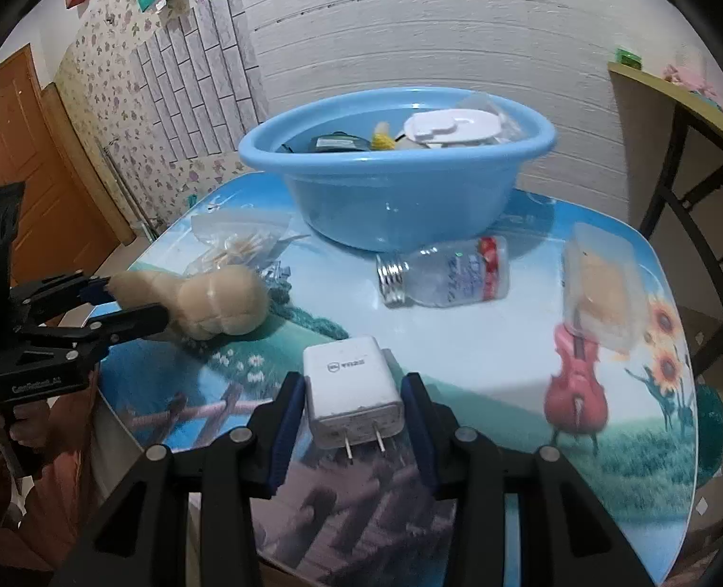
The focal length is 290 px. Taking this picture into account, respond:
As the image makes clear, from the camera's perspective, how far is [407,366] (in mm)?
154

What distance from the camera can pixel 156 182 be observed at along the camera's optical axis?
3.724 ft

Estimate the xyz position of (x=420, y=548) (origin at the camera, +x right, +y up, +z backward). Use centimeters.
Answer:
(2.7, -11.1, -8.8)

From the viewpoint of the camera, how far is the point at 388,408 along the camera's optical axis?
105mm

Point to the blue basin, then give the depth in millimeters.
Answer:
[404, 206], 160 millimeters

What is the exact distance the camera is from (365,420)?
10.5 cm

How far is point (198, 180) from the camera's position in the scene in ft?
3.403

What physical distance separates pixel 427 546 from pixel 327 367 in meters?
0.096

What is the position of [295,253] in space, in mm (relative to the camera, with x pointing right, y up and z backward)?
(-54, 33, -236)

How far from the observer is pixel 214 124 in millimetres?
799

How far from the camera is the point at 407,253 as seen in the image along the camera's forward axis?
16.8 centimetres

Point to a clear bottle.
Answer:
(445,278)

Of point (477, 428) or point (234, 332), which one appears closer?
point (477, 428)

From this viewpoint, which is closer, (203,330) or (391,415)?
(391,415)

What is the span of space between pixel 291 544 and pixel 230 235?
21.8 centimetres

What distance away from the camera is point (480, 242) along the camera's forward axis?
160mm

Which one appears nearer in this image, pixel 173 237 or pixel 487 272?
pixel 487 272

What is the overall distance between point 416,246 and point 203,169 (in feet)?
3.791

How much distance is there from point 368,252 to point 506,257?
0.343ft

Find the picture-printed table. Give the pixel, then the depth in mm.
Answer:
(499,363), 146 mm

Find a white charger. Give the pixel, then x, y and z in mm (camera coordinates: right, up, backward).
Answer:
(352, 387), at (-3, -37, -112)
